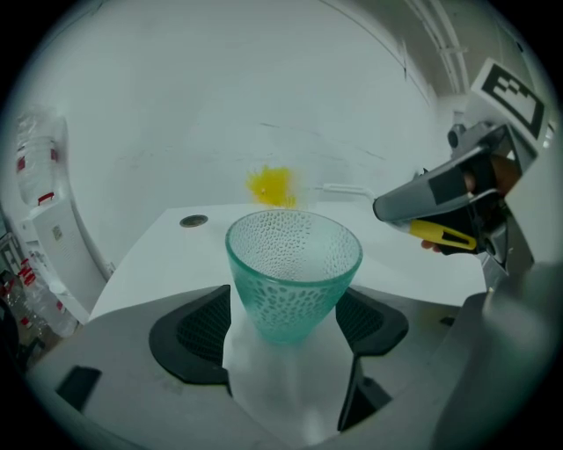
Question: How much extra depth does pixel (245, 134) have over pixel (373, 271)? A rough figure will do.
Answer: Around 12 inches.

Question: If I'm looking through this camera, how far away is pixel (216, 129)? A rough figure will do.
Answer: Around 17 inches.

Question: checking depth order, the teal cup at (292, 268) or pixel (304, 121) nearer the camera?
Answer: The teal cup at (292, 268).

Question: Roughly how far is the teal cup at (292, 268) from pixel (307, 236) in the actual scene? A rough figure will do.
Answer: Around 1 inch.

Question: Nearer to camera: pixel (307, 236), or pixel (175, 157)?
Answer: Pixel (307, 236).

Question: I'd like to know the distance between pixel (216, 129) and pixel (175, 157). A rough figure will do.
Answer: Around 8 inches.

